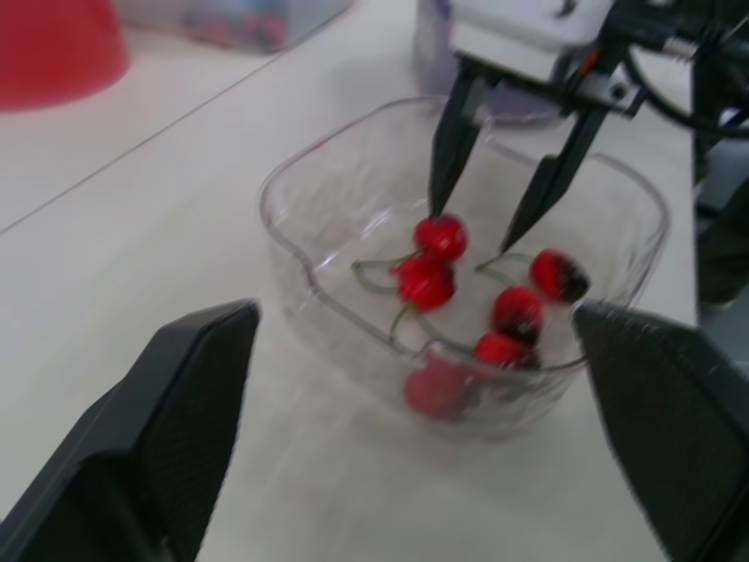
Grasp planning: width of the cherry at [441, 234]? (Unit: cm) 3.1
